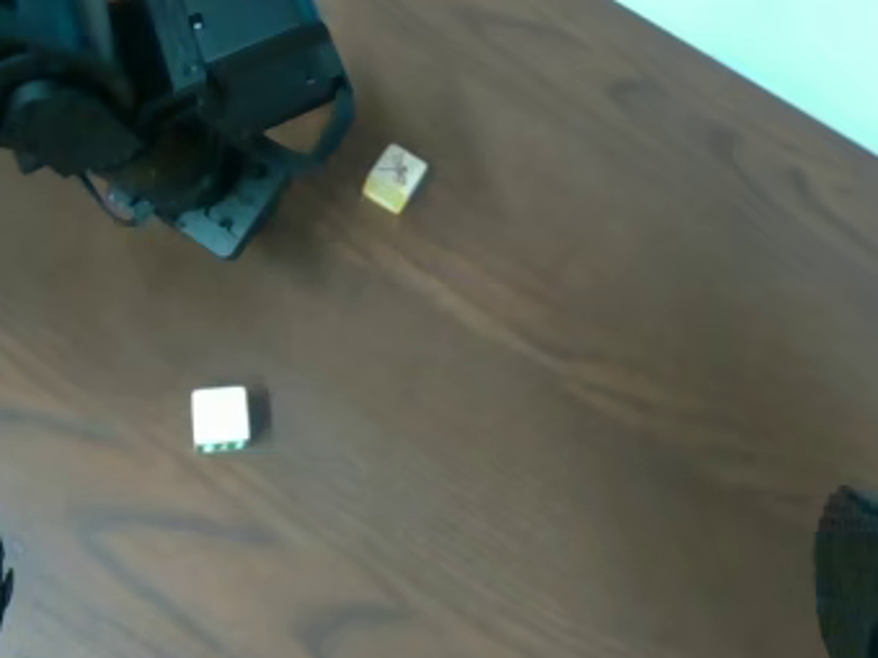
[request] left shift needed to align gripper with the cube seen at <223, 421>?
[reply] yes
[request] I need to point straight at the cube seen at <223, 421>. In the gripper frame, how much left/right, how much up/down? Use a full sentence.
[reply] In the gripper's own frame, pointing the fingers straight at the cube seen at <223, 421> calls for a shift of 0.100m to the left and 0.216m down.
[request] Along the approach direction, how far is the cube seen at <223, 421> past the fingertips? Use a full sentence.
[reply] Measured along the approach axis, the fingertips are short of the cube seen at <223, 421> by 0.320m.
